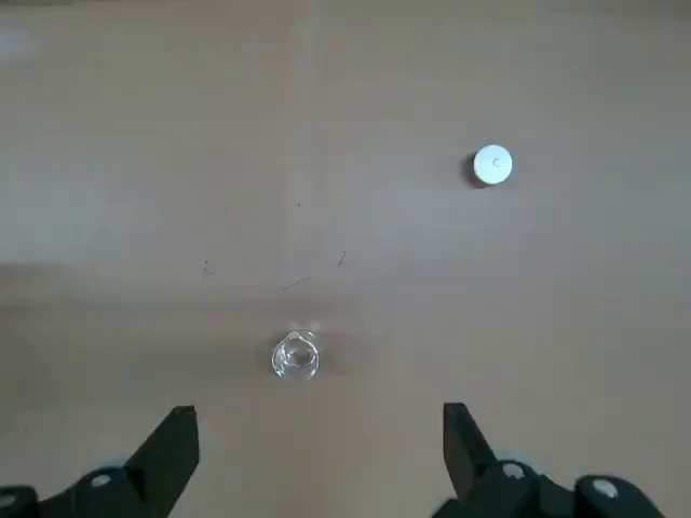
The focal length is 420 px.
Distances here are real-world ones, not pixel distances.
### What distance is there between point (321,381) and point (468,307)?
About 23.8 centimetres.

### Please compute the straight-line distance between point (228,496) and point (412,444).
About 28.3 centimetres.

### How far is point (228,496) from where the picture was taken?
About 61.1 centimetres.

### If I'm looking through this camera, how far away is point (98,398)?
About 60.9 centimetres.

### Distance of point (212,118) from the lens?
About 59.7 centimetres.

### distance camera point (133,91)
About 59.6 centimetres.

